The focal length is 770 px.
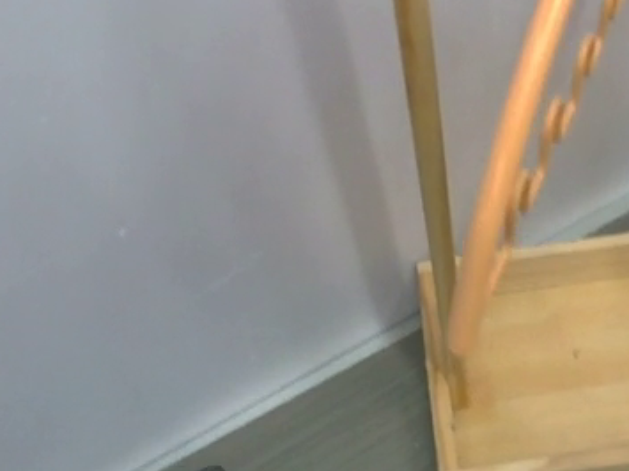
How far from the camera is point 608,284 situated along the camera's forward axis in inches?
25.50

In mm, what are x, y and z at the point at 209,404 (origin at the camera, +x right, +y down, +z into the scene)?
(-89, 150, 702)

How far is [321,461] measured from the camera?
2.043ft

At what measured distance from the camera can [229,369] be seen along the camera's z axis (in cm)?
70.1

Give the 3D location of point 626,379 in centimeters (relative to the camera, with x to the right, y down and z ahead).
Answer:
(25.5, 11.9, 59.1)

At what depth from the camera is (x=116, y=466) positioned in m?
0.701

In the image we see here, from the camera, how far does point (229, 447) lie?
649 mm

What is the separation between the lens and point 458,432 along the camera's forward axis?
598 millimetres

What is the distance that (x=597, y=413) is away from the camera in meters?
0.583

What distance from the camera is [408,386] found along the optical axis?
25.33 inches

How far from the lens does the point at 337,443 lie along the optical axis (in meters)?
0.628

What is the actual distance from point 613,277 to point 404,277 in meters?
0.196

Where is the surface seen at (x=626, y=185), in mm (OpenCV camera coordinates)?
(327, -55, 765)
